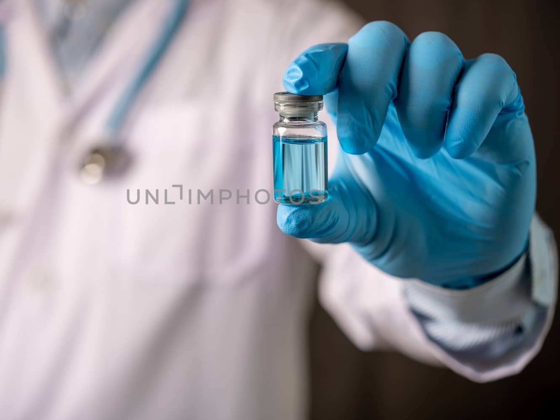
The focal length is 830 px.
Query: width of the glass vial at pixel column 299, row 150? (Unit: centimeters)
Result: 1.9 cm
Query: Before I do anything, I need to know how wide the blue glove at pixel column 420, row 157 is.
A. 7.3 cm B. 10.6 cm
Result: B. 10.6 cm
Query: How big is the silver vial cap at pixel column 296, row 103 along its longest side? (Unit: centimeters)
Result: 1.7 cm
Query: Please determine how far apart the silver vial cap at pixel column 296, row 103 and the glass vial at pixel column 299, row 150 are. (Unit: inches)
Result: 0.7 in
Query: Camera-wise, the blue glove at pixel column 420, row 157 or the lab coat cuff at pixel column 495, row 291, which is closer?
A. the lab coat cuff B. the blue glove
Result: B. the blue glove
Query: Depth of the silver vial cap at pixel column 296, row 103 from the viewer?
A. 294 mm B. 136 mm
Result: A. 294 mm
